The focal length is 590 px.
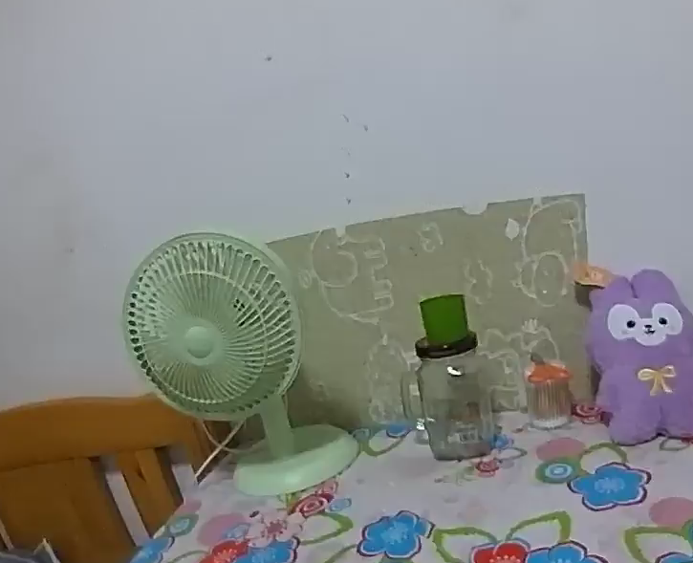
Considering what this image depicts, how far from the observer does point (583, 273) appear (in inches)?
27.57

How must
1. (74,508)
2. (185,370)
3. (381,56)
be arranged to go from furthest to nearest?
(74,508)
(381,56)
(185,370)

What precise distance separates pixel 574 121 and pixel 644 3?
0.642 feet

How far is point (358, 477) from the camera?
67.1 centimetres

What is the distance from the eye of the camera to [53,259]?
0.940 m

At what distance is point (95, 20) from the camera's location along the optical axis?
855mm

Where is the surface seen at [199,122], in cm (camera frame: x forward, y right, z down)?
(82.9, -22.2, -23.7)

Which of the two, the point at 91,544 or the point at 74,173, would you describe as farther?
the point at 91,544

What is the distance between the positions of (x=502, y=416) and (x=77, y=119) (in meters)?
0.819

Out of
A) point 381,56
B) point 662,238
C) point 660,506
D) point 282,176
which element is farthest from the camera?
point 282,176

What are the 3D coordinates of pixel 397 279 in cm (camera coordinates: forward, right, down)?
(78.8, 6.7, -0.2)

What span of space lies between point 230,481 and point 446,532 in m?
0.353

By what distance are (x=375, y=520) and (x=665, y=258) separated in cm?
48.7

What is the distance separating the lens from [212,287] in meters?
0.608

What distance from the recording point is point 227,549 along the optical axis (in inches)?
22.67

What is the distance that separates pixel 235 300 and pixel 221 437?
0.345 metres

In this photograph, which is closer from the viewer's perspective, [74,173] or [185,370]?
[185,370]

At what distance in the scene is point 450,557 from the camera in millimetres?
462

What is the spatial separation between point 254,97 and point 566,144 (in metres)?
0.422

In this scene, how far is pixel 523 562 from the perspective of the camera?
42.7 cm

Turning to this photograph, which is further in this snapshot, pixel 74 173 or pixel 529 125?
pixel 74 173

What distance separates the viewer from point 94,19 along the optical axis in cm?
85.6

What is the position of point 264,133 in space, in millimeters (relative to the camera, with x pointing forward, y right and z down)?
(805, -121, -208)
